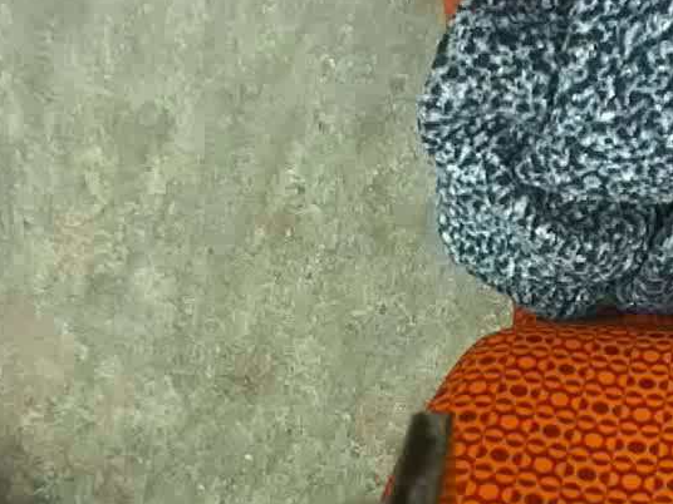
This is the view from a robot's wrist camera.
Q1. Report the depth value at pixel column 229, row 90. Give it in metres. No need to be exact.
A1. 1.5 meters.

Q2. How far off is pixel column 604, row 250 from whoever took this picture, in metres? No need to be exact.
A2. 0.7 meters.

Q3. Check whether pixel column 392, row 88 lies at a greater depth than pixel column 588, row 454.
A3. Yep.

Q4. From this vantage point, how far off is pixel column 229, row 176, in metres? No need to be exact.
A4. 1.6 meters.

Q5. What's the distance between pixel column 229, row 90 and pixel column 604, row 250, in metres? No need to be exact.
A5. 1.0 meters.

Q6. Range to pixel column 548, row 449, in metres? No need to be exact.
A6. 0.6 meters.

Q7. How far into the scene is pixel column 132, row 133, counting from the camera, in metres? No need to be exact.
A7. 1.6 meters.

Q8. How much distance lies between pixel column 132, row 133 and pixel column 548, row 449, point to point, in metres? No need to be exact.
A8. 1.2 meters.

